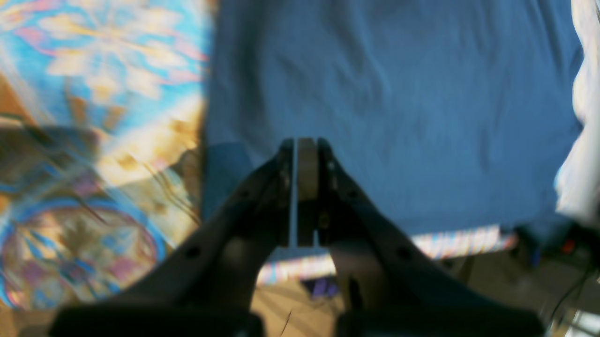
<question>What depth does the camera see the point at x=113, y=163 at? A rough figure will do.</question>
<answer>14cm</answer>
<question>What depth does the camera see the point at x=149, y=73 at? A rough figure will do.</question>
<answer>14cm</answer>
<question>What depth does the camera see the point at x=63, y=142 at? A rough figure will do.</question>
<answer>12cm</answer>
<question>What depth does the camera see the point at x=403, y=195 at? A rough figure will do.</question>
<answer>27cm</answer>
